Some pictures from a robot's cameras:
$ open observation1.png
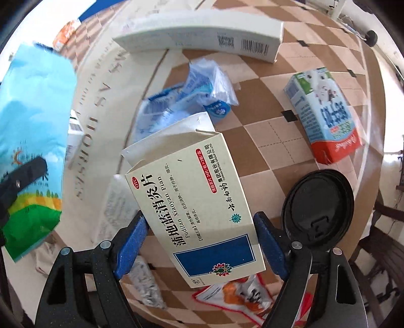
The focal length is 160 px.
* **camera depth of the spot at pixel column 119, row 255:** 2.5 in
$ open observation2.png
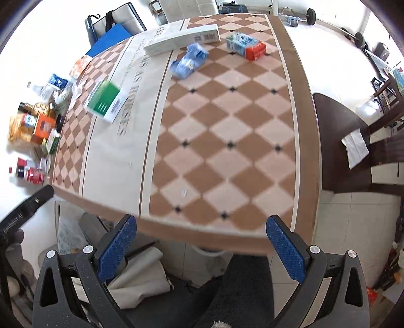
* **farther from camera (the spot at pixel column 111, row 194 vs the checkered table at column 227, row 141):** The spot at pixel column 111, row 194
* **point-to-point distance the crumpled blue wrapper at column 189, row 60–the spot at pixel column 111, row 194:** 15.1 in
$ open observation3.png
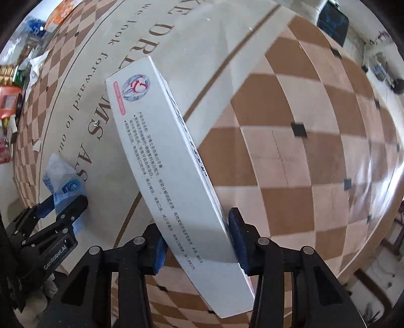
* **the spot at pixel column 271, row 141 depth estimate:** 5.3 in
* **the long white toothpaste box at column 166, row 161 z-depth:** 3.8 in
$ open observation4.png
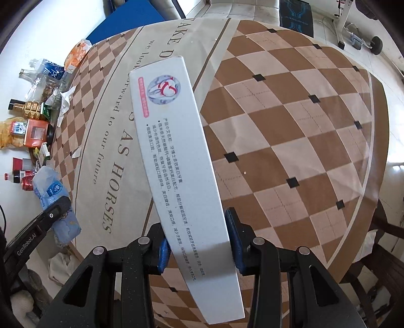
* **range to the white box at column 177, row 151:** 3.1 in
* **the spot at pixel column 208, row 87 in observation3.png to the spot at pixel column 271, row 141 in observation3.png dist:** 3.2 in
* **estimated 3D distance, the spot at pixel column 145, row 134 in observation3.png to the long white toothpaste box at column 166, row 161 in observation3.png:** 0.9 in
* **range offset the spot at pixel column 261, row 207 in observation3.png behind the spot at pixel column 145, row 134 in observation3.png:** 2.0 in
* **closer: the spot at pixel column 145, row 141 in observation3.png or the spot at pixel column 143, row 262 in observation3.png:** The spot at pixel column 143, row 262 in observation3.png
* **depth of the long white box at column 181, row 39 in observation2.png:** 12.6 in
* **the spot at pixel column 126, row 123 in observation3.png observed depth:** 3.7 in
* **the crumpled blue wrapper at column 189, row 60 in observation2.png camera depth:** 12.0 in
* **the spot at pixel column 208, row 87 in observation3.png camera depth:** 5.4 in
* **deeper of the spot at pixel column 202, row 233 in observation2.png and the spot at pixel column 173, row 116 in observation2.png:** The spot at pixel column 173, row 116 in observation2.png
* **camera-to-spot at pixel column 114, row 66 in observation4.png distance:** 11.8 in
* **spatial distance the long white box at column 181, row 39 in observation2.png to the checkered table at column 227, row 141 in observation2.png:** 13.3 in
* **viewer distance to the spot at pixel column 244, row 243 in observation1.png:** 3.8 in
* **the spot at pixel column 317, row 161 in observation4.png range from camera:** 6.8 in
